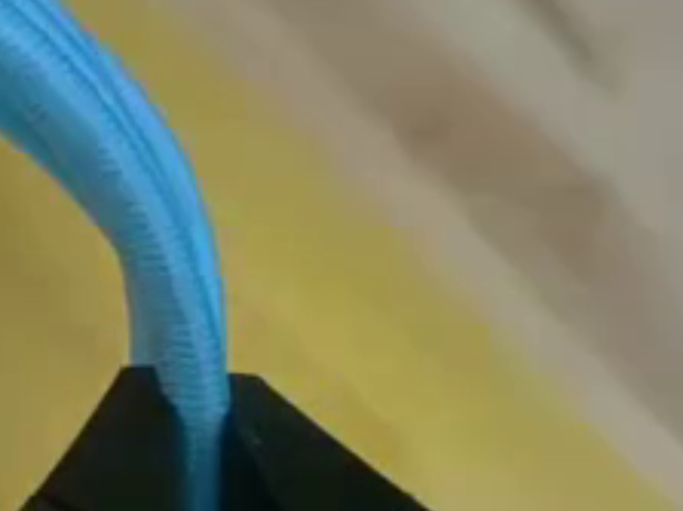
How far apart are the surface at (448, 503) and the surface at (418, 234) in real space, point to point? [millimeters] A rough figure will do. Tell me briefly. approx 64 millimetres
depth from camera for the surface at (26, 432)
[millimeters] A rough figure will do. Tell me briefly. Maybe 192 millimetres.
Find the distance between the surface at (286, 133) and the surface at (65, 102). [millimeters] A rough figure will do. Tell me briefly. About 125 millimetres.
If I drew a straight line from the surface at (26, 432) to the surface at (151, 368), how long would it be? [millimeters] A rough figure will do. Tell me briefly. Approximately 105 millimetres.
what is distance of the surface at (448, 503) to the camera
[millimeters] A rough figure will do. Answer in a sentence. Its depth is about 245 millimetres.
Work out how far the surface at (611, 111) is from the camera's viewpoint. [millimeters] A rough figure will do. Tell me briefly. 259 millimetres from the camera.
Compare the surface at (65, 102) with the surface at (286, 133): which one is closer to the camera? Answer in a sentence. It looks like the surface at (65, 102) is nearer.
